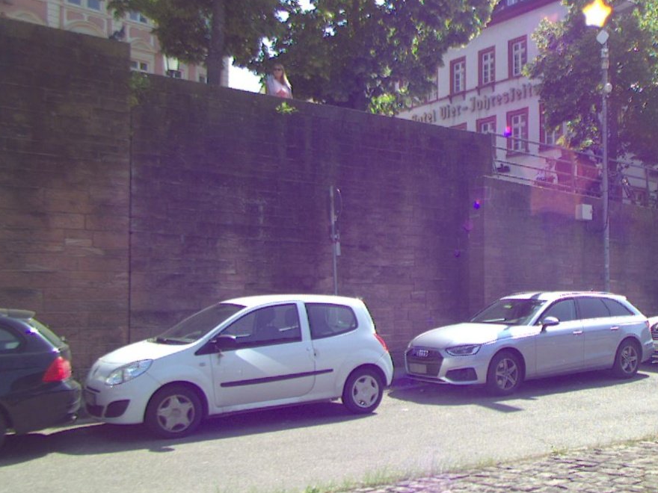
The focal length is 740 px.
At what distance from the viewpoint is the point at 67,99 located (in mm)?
11099

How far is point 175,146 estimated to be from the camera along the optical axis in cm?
1179

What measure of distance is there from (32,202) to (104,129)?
1.40 meters

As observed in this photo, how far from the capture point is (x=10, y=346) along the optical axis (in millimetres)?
7545

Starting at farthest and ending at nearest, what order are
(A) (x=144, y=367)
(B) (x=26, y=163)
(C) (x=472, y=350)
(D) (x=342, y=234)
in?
1. (D) (x=342, y=234)
2. (B) (x=26, y=163)
3. (C) (x=472, y=350)
4. (A) (x=144, y=367)

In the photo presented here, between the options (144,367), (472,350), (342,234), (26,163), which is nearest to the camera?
(144,367)

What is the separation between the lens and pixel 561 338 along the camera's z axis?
36.0ft

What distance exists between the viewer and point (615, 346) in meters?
11.6

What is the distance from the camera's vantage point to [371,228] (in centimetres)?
1342

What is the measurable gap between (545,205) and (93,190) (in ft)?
27.9

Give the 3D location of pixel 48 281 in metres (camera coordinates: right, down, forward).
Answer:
(-3.76, 0.49, 10.82)

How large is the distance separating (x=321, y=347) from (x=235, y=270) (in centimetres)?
343

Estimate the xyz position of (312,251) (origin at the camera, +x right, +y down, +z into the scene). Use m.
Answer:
(-0.25, 0.09, 12.79)

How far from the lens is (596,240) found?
15.4 metres

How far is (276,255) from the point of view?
1247 centimetres

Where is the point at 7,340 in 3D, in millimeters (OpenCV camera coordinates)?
(-3090, 892, 7757)

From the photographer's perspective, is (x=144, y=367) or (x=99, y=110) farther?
(x=99, y=110)

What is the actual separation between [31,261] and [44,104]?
2.09 meters

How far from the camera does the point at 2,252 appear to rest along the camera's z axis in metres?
10.6

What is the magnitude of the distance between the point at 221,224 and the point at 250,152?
125cm

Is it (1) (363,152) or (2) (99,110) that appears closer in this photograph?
(2) (99,110)

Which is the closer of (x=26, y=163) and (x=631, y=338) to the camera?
(x=26, y=163)

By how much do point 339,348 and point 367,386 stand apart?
622mm
